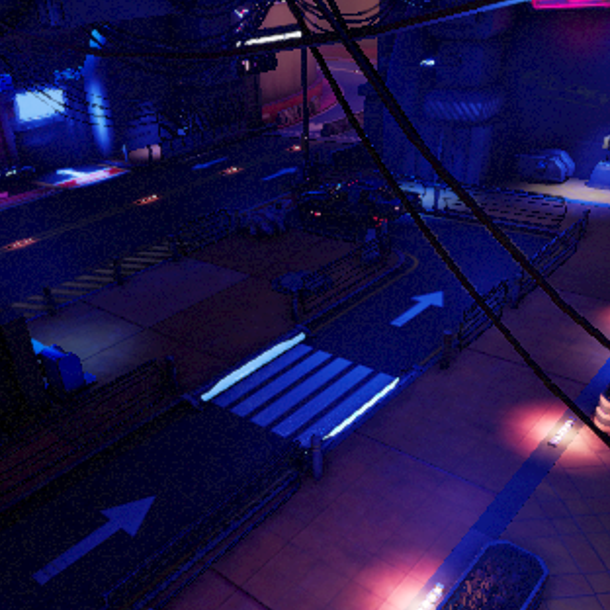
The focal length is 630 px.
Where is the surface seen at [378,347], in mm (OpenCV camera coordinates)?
(2058, 1324, 18504)

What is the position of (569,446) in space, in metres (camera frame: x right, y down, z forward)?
(5.70, 3.17, 13.94)

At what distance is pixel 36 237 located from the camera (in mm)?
28640

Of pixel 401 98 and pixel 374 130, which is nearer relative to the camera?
pixel 401 98

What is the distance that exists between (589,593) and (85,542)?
9251mm

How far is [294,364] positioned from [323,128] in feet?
97.0

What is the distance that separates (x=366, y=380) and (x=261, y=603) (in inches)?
304

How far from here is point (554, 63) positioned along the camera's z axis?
30963mm

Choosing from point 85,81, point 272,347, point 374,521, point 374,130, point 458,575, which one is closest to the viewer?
point 458,575

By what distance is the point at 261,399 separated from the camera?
16.2 meters

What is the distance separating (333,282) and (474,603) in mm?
12922

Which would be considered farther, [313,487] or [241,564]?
[313,487]

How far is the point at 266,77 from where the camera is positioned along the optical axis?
4864cm

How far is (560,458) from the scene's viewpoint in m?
13.6

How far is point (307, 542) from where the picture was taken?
451 inches

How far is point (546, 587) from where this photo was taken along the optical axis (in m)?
10.5

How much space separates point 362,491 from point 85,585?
18.9ft

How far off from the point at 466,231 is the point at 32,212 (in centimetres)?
2153

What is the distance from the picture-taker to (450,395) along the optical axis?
15818 mm

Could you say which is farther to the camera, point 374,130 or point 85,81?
point 85,81

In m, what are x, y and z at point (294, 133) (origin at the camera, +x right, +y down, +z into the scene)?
(-1.00, -11.58, 45.52)

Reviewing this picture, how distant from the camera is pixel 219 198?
3276cm

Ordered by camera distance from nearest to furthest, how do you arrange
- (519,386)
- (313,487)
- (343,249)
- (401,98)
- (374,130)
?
(313,487), (519,386), (343,249), (401,98), (374,130)
